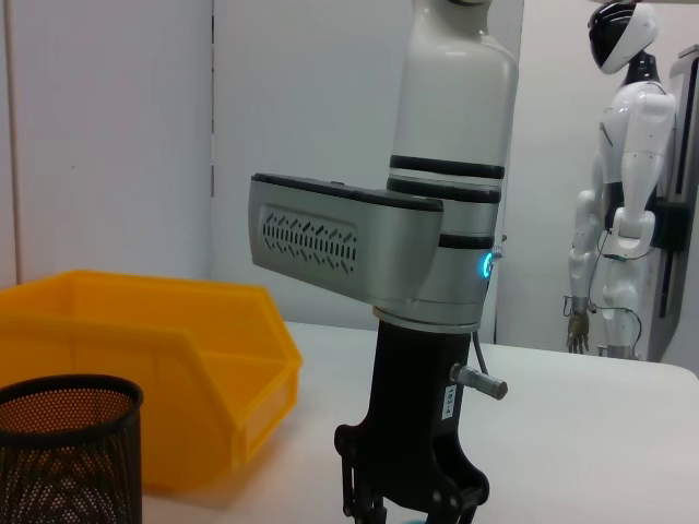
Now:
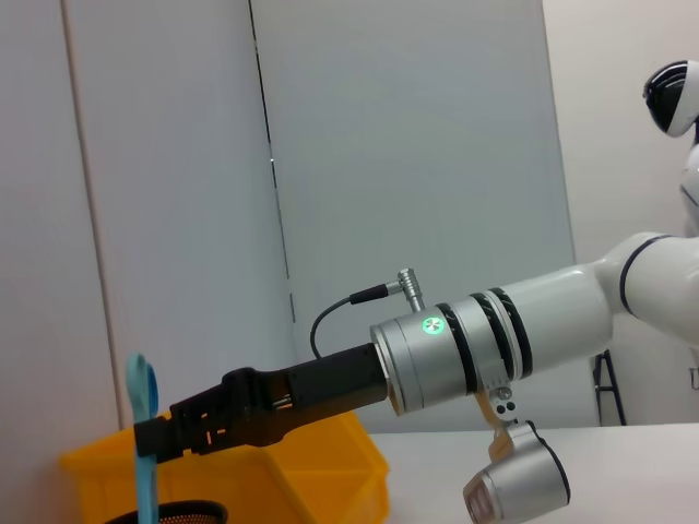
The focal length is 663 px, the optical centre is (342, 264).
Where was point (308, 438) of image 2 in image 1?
[224, 321]
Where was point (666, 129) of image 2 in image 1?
[601, 64]
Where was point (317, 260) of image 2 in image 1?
[246, 135]
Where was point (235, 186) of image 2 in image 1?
[169, 35]
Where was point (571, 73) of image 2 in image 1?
out of view
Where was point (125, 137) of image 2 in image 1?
out of view
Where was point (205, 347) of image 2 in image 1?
[117, 209]
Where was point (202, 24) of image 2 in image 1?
out of view
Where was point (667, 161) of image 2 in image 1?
[592, 96]
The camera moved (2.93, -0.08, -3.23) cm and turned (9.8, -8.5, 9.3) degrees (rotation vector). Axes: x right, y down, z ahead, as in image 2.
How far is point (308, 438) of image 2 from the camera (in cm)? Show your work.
Same point in image 1: (224, 321)
Lens distortion: small
With the camera's turn undone = (224, 321) rotated by (-9.8, 8.5, -9.3) degrees = (341, 447)
Parallax in x = 341 - 308 = 33 px
Pixels from centre = 341 - 342 = -1 px
Depth = (focal length * move right - pixels from centre * move ahead) / parallax = (663 * 2.93 - (-1) * (-3.23)) / 33 = (1942.59 - 3.23) / 33 = 1939.36 / 33 = 58.8 cm
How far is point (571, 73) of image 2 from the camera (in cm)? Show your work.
Same point in image 1: out of view, so can't triangulate
Estimated depth ≈ 258.3 cm
